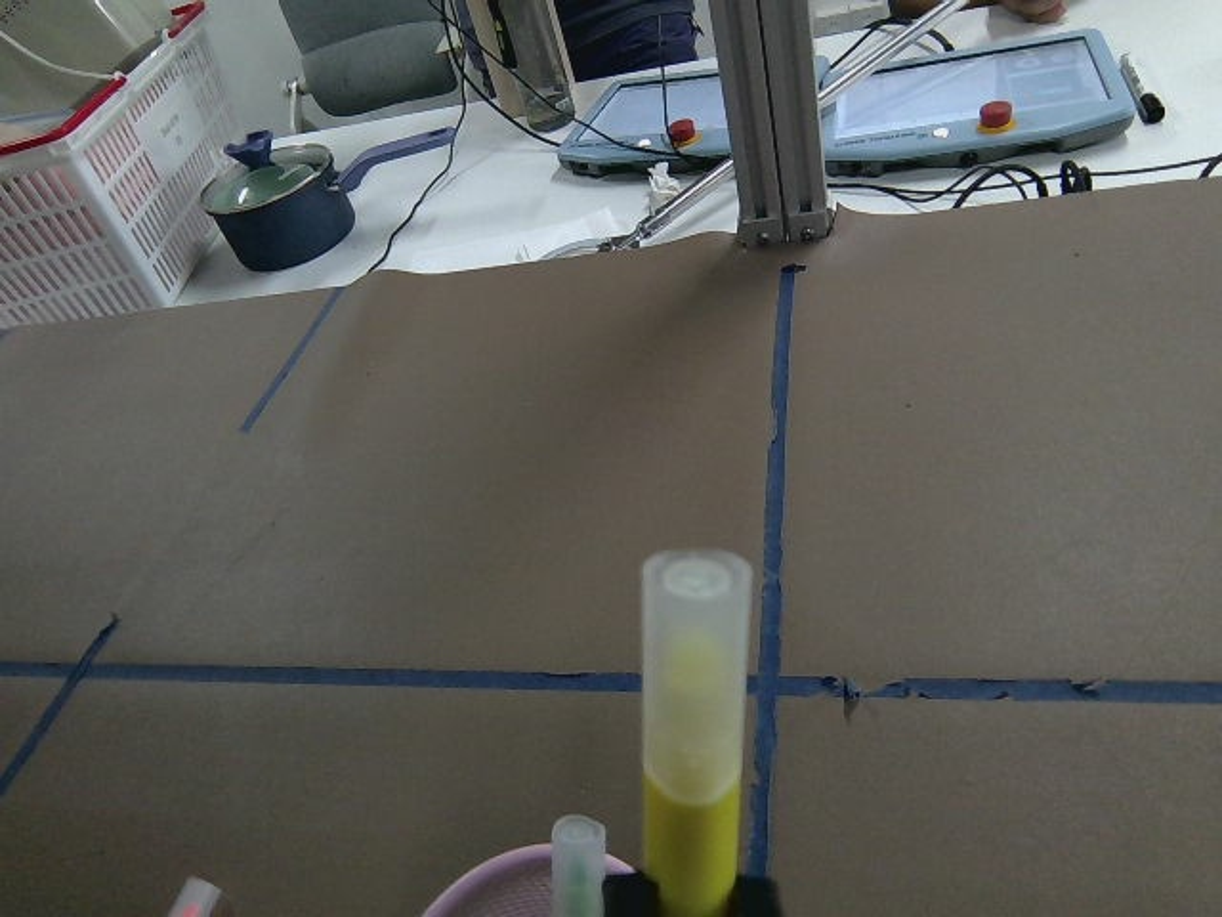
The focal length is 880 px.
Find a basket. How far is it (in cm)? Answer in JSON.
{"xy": [86, 213], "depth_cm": 96.5}
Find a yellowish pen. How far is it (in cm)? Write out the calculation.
Position in the image: (692, 767)
Edges: (642, 733), (745, 733)
Span in pixels = 745 - 642 = 103 px
Actual span: about 1.7 cm
Distance from the camera = focal length * actual span / span in pixels = 880 * 1.7 / 103 = 14.5 cm
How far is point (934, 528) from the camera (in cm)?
44.3
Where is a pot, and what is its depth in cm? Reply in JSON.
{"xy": [283, 209], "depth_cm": 103.6}
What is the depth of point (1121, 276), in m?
0.55
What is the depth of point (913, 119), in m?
0.91
